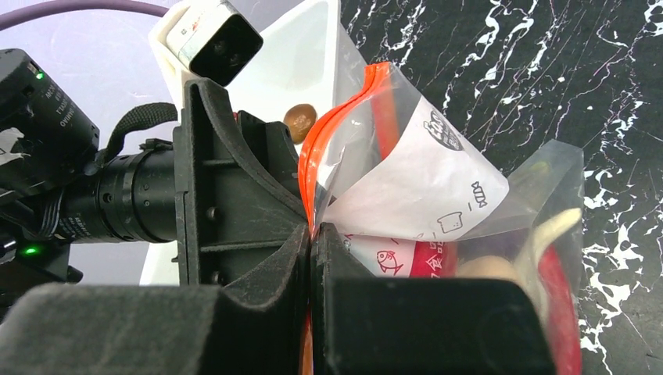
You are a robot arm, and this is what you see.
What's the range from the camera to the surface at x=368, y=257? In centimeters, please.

14.4 centimeters.

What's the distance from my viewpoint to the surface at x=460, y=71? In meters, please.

0.454 meters.

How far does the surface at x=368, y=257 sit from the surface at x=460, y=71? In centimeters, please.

39.6 centimeters.

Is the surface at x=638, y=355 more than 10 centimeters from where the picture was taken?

Yep.

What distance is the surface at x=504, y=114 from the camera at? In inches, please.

15.6 inches.

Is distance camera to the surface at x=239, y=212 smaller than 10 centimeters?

Nope.

